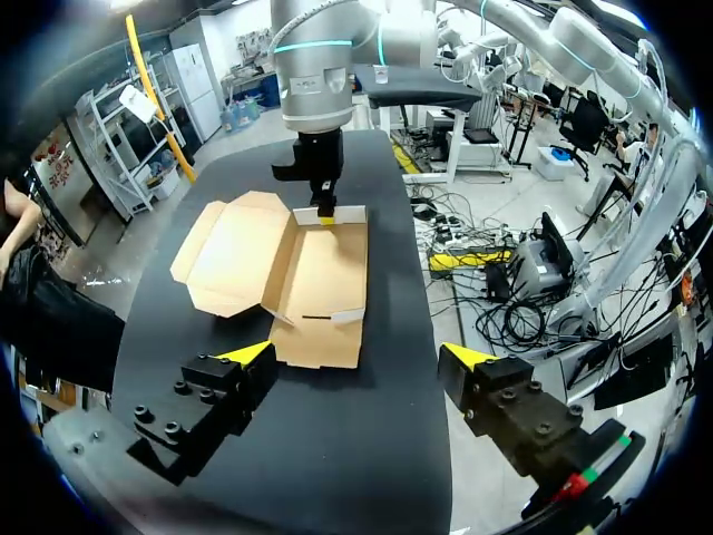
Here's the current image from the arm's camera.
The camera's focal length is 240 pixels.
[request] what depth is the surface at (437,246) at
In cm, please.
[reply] approximately 127.1 cm
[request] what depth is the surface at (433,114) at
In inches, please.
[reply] approximately 69.8 in
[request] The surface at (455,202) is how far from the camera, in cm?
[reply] approximately 154.3 cm
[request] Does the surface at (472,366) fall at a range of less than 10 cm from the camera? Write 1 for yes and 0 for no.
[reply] 1
